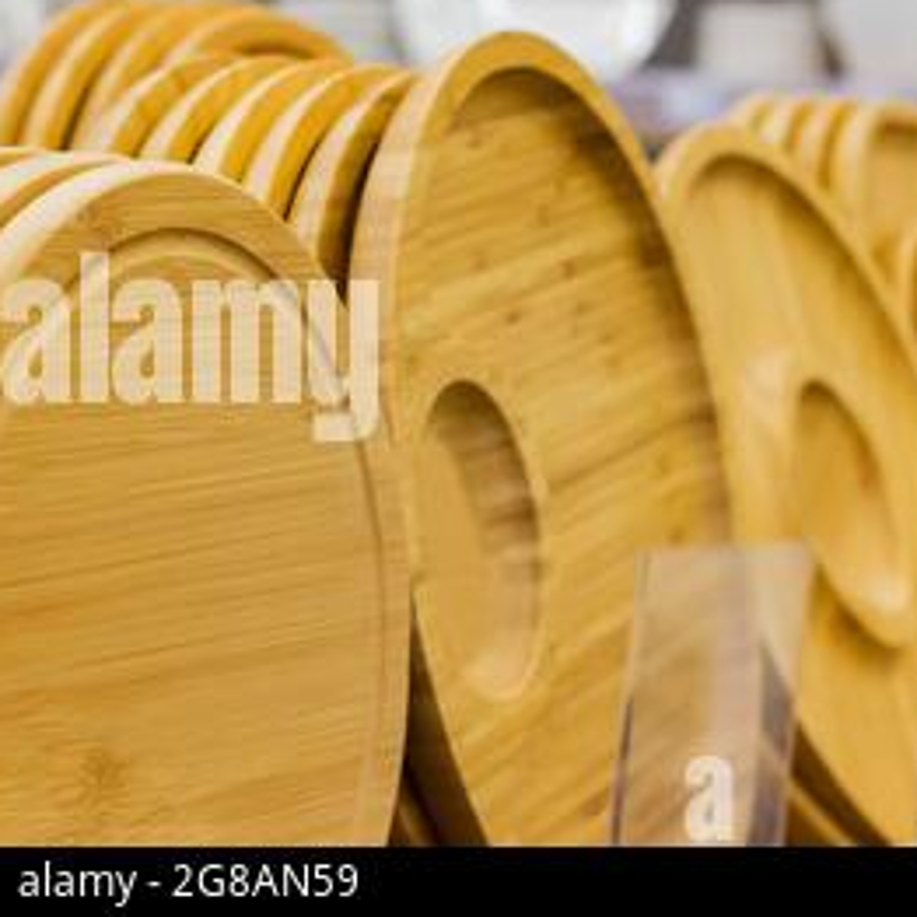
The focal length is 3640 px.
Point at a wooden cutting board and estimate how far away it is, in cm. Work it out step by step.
Pixel: (526, 428)
Endpoints: (519, 36), (540, 841)
Size in pixels = √((540 - 519)² + (841 - 36)²) = 805 px
Physical size ≈ 29.0 cm
Depth = focal length × physical size / size in pixels = 3640 × 29.0 / 805 = 131.1 cm
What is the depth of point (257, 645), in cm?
111.6
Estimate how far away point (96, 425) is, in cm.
106.7
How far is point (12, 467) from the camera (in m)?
1.040
